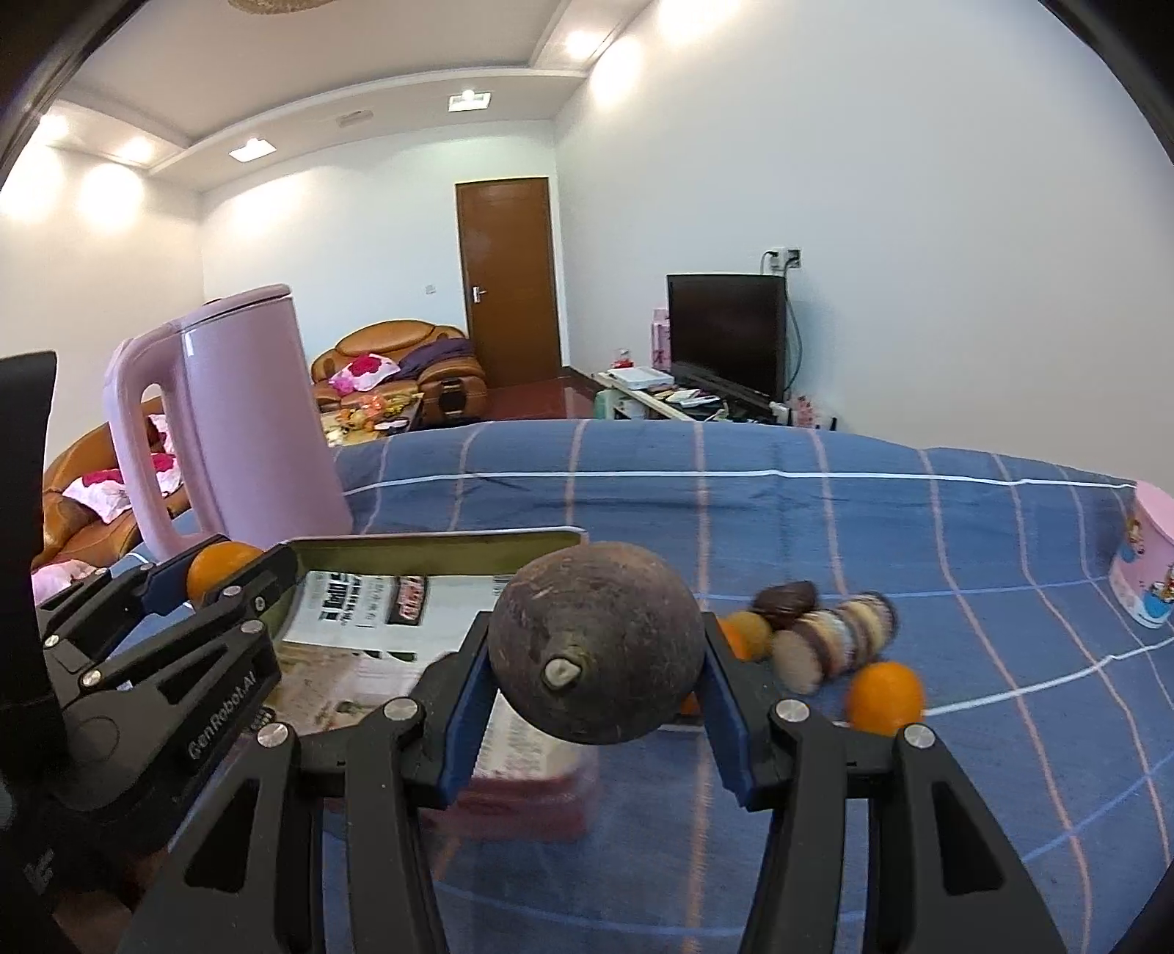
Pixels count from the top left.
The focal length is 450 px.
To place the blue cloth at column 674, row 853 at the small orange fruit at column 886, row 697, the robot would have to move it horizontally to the right in the image.
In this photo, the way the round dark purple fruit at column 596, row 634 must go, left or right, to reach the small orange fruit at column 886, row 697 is right.
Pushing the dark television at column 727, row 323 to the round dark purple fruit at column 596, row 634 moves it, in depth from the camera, closer
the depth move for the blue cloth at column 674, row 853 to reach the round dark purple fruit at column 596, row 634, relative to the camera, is closer
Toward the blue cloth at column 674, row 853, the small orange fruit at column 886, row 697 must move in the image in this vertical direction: down.
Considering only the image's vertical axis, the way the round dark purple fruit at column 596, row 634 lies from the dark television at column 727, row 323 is down.
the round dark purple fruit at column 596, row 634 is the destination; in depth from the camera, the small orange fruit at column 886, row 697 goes closer
